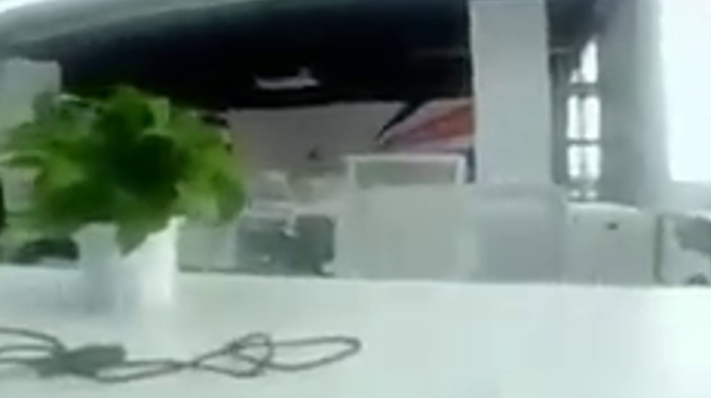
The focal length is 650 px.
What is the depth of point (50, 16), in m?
4.50
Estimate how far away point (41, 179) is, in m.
0.84
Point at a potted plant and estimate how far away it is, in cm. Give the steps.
Location: (124, 163)
Edges: (71, 237), (185, 110)
Span in pixels = sqrt((185 - 71)^2 + (237 - 110)^2) = 171 px
Physical span: about 23.5 cm
Distance from the camera = focal length * physical span / span in pixels = 650 * 23.5 / 171 = 89.3 cm
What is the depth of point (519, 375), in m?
0.56
